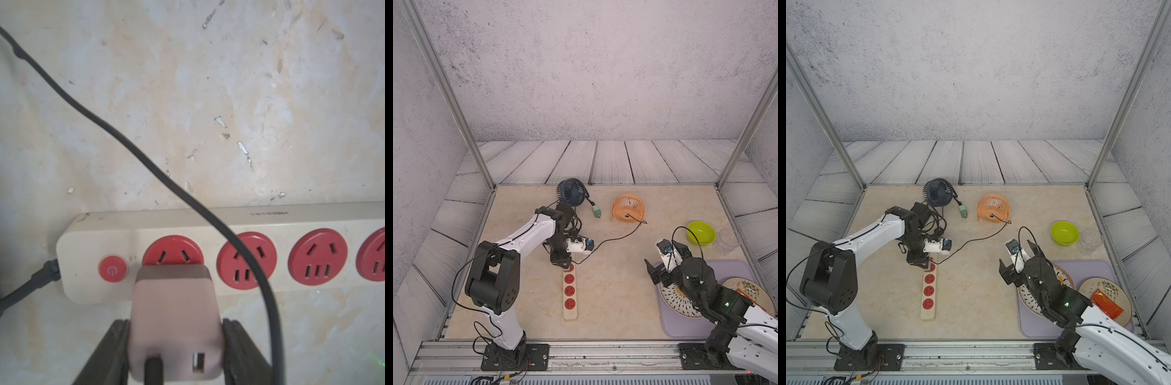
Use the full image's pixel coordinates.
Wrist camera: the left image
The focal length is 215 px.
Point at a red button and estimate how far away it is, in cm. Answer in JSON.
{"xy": [112, 269], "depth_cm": 12.1}
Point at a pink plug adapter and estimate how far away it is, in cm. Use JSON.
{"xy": [175, 319], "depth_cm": 8.4}
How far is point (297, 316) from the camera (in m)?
0.180
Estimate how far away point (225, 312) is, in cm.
17.2
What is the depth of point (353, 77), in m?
0.128
